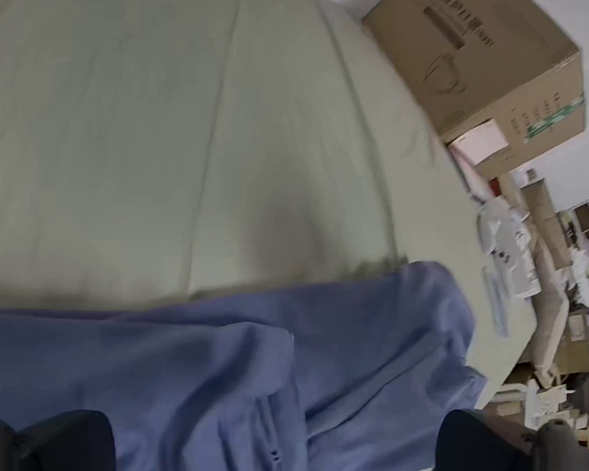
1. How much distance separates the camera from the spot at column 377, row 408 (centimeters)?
18.7 centimeters
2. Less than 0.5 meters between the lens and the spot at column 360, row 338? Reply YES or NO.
YES
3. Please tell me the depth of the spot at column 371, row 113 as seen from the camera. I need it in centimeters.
46.5 centimeters
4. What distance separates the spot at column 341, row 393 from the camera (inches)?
7.3 inches
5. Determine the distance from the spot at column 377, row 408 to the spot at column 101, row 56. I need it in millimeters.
358 millimeters
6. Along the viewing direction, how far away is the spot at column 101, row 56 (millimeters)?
194 millimeters
